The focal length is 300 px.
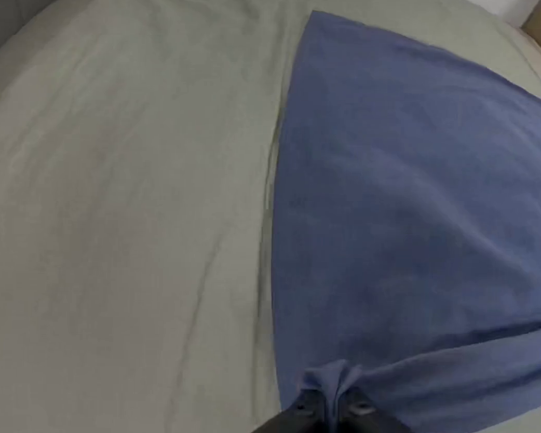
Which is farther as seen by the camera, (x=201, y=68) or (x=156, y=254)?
(x=201, y=68)

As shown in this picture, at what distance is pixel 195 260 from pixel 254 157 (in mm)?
82

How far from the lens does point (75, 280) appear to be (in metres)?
0.15

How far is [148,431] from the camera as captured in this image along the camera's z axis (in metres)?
0.11

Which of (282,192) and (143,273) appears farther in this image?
(282,192)

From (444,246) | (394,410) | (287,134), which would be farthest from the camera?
(287,134)

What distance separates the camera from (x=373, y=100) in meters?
0.24

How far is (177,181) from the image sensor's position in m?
0.19

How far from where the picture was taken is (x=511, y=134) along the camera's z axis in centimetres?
25.2

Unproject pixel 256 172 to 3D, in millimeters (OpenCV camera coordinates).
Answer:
(-9, -29, 195)

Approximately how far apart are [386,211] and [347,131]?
0.07 meters

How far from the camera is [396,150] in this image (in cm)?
21.4

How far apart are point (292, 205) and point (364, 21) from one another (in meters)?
0.35

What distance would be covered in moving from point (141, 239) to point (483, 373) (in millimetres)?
229

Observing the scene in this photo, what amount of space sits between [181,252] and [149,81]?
0.592 ft

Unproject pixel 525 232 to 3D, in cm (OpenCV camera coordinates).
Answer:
(21.8, 0.4, 19.1)

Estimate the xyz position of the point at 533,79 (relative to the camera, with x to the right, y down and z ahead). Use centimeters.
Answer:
(50.5, -31.7, 40.1)

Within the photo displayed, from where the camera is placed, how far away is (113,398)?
0.12 m

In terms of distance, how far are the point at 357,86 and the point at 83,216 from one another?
0.24 m

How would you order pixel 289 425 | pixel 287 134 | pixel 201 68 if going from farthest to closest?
pixel 201 68, pixel 287 134, pixel 289 425

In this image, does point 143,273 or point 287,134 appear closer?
point 143,273

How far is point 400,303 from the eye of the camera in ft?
0.51

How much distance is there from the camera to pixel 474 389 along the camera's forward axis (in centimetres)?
13.1
